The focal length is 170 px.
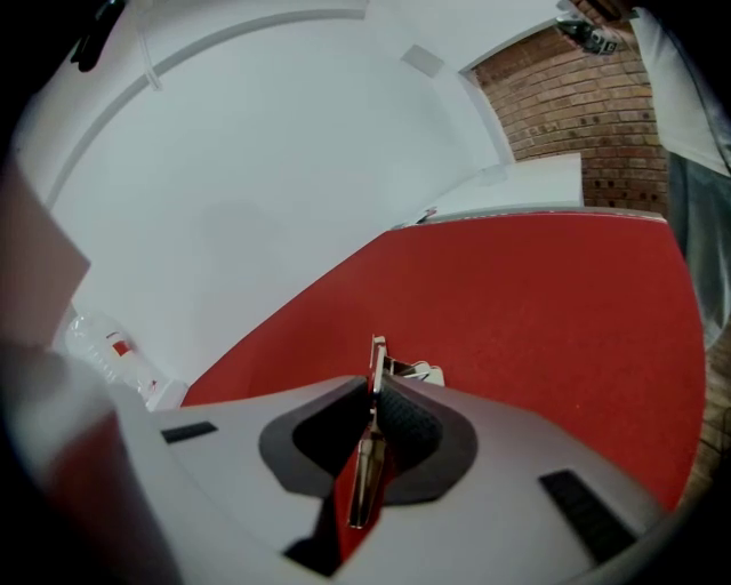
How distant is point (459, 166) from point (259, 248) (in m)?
1.163

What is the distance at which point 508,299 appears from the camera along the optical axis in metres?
0.164

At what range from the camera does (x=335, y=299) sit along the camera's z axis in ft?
1.375

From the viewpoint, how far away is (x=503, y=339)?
0.137m

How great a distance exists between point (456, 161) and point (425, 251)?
91.8cm

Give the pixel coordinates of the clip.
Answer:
[369, 440]

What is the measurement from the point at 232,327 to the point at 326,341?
0.543 metres

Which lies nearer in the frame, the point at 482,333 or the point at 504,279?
the point at 482,333

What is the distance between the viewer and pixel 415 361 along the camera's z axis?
17.5 cm

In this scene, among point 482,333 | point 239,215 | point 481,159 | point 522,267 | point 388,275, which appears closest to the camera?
point 482,333

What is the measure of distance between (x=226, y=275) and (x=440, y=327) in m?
0.706

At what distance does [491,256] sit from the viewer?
0.239 m

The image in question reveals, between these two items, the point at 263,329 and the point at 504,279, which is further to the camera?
the point at 263,329

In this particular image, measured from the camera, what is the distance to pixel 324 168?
59.6cm

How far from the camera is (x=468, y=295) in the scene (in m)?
0.206

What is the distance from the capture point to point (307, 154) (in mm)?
558

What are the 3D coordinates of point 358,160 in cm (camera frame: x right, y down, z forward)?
(-4.7, -56.1, 63.6)

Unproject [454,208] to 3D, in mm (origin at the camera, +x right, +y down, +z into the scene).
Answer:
(294, -289, 533)
